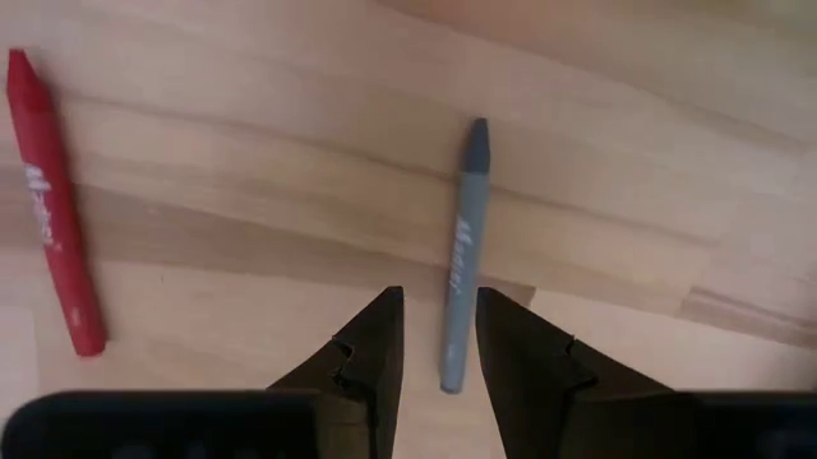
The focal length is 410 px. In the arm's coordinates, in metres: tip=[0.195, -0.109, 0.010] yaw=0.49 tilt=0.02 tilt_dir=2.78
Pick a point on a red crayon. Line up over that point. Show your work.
Red crayon: at (35, 119)
Spot straight below the gripper: (439, 268)
Offset right in the picture ≈ -0.106 m
Offset up in the picture ≈ 0.045 m
Picture right, in the arm's axes = (cos(yaw), sin(yaw)) = (cos(0.49), sin(0.49)) = (0.882, 0.471)
Picture up, in the arm's axes = (-sin(yaw), cos(yaw)) = (-0.471, 0.882)
Move = offset right × picture right + offset up × picture up = -0.106 × (0.882, 0.471) + 0.045 × (-0.471, 0.882) = (-0.115, -0.010) m
New position = tip + move = (0.195, -0.109) + (-0.115, -0.010) = (0.080, -0.119) m
Length of the move = √((-0.115)² + (-0.010)²) = 0.115 m
Lined up to begin with (within 0.02 m)? 0.115 ≥ 0.02, so no
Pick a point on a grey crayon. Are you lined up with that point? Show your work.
Grey crayon: at (475, 186)
Spot straight below the gripper: (439, 268)
Offset right in the picture ≈ 0.010 m
Offset up in the picture ≈ 0.027 m
Picture right, in the arm's axes = (cos(yaw), sin(yaw)) = (cos(0.49), sin(0.49)) = (0.882, 0.471)
Picture up, in the arm's axes = (-sin(yaw), cos(yaw)) = (-0.471, 0.882)
Move = offset right × picture right + offset up × picture up = 0.010 × (0.882, 0.471) + 0.027 × (-0.471, 0.882) = (-0.004, 0.029) m
New position = tip + move = (0.195, -0.109) + (-0.004, 0.029) = (0.191, -0.080) m
Length of the move = √((-0.004)² + 0.029²) = 0.029 m
Lined up (within 0.02 m)? 0.029 ≥ 0.02, so no
